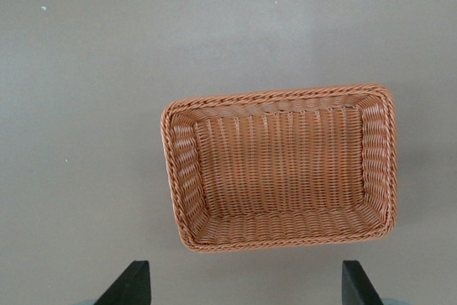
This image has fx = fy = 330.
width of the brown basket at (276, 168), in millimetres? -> Edge to edge, the brown basket at (276, 168) spans 239 mm.
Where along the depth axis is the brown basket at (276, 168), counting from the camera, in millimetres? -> From the lens, the brown basket at (276, 168) is about 549 mm away.
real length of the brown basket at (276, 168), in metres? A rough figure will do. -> Measured along its longest side, the brown basket at (276, 168) is about 0.34 m.
